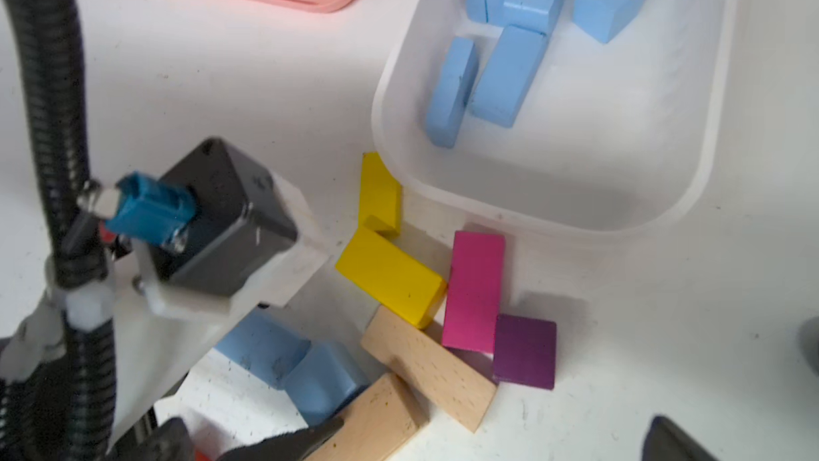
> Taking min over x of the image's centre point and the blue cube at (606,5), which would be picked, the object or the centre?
The centre.
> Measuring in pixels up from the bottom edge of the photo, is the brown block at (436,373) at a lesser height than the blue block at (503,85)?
Yes.
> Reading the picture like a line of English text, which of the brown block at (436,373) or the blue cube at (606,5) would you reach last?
The blue cube.
